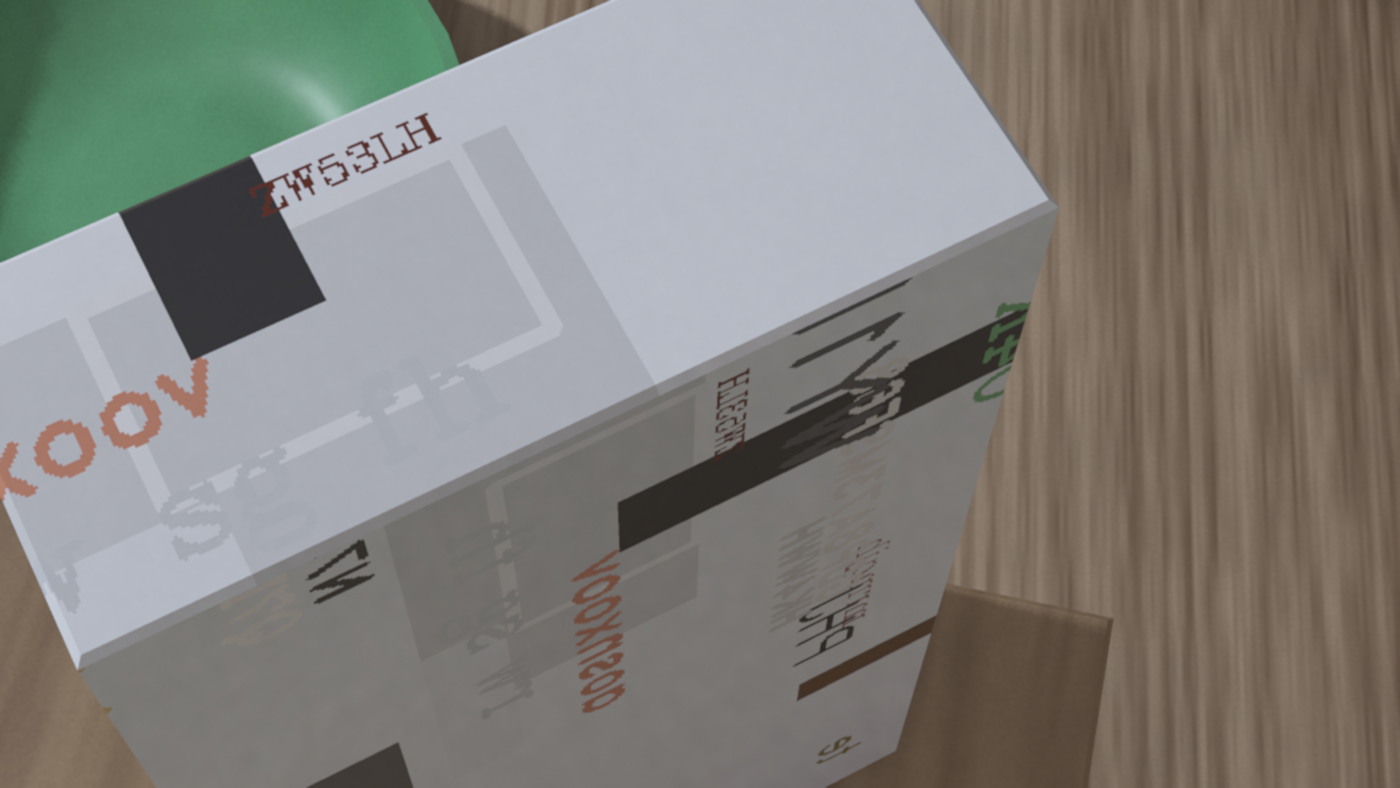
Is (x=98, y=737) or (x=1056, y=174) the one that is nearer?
(x=98, y=737)

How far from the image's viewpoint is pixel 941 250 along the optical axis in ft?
0.719

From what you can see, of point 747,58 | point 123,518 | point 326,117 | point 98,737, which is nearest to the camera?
point 123,518

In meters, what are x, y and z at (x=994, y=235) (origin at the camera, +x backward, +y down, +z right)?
(-0.221, -0.014, 0.027)

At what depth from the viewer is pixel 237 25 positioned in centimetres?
52.3

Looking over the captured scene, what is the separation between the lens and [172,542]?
206 millimetres

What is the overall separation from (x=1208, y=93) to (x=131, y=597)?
373 millimetres

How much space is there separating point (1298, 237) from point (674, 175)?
0.321 meters

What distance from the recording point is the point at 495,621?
0.790 ft

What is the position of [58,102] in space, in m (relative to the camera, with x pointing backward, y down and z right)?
(-0.518, -0.063, -0.138)

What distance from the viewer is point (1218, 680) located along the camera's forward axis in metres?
0.472

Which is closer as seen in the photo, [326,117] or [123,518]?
[123,518]

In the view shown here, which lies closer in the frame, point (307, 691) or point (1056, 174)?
point (307, 691)

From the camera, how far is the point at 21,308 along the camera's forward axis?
0.706 feet

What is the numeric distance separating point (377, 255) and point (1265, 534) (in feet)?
1.004

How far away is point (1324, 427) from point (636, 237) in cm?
30.8

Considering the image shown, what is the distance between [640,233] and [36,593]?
20.0cm

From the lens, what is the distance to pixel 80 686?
38.0 centimetres

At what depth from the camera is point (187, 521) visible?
0.678ft

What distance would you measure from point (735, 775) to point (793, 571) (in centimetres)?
7.4

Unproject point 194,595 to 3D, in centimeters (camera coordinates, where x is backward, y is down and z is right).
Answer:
(-20.4, 1.7, -4.3)

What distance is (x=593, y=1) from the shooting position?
21.19 inches

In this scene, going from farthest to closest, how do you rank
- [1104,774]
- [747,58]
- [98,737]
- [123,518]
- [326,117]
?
[326,117]
[1104,774]
[98,737]
[747,58]
[123,518]
